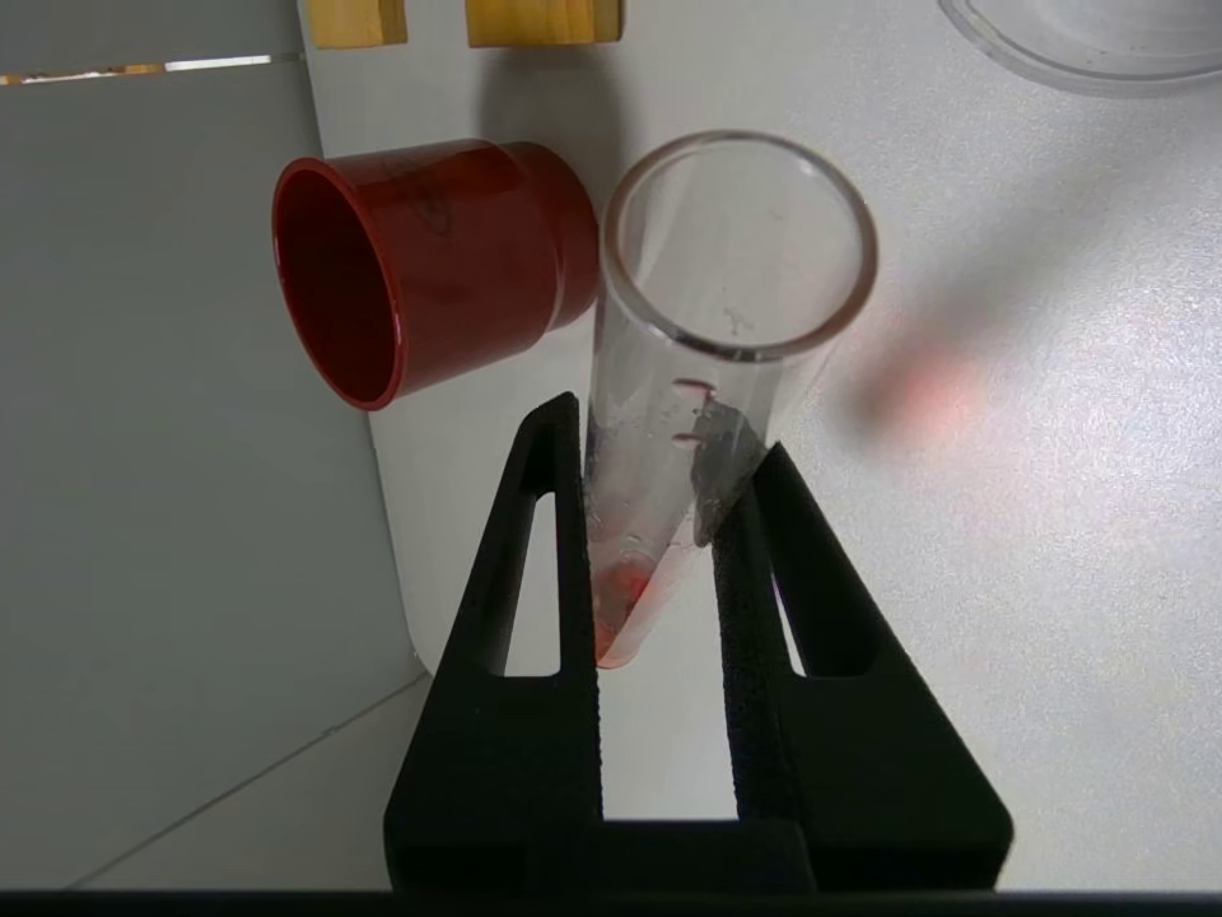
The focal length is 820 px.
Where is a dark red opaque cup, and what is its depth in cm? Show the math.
Location: (434, 237)
Edges: (425, 145), (451, 376)
Apparent size = sqrt((451 - 425)^2 + (376 - 145)^2) = 232 px
Actual size ≈ 7.5 cm
Distance from the camera = focal length * actual size / apparent size = 820 * 7.5 / 232 = 26.5 cm
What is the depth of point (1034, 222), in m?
0.186
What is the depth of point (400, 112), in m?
0.364
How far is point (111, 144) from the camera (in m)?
0.372
